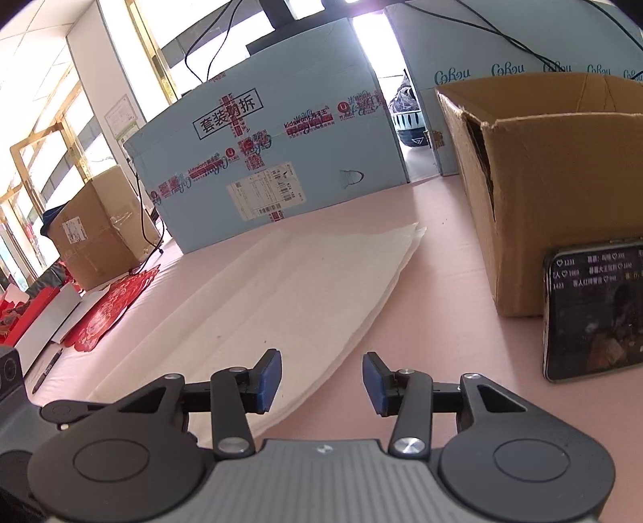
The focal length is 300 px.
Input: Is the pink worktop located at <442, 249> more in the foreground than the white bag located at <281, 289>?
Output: yep
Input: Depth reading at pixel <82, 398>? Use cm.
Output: 30.7 cm
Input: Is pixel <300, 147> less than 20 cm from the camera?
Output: nope
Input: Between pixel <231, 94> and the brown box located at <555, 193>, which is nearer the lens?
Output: the brown box located at <555, 193>
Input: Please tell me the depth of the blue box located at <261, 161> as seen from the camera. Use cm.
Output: 46.0 cm
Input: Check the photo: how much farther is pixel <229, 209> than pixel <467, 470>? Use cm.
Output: 47.9 cm
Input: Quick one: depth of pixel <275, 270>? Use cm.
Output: 37.6 cm
